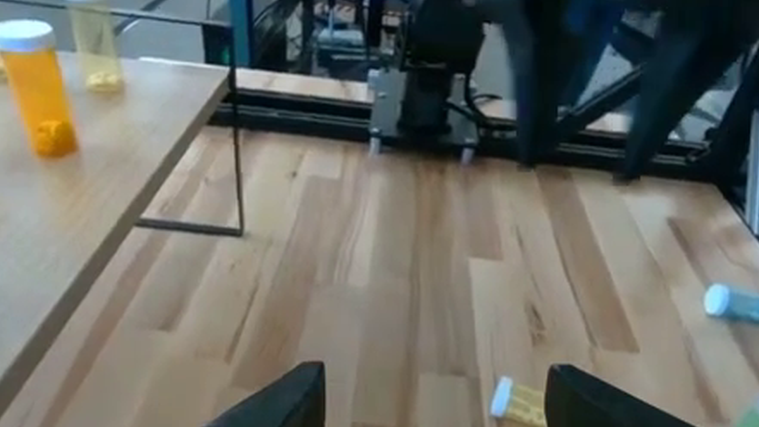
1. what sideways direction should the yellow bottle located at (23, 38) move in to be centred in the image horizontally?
right
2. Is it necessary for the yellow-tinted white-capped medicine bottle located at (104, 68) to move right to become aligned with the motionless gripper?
yep
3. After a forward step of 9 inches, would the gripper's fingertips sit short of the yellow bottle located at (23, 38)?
nope
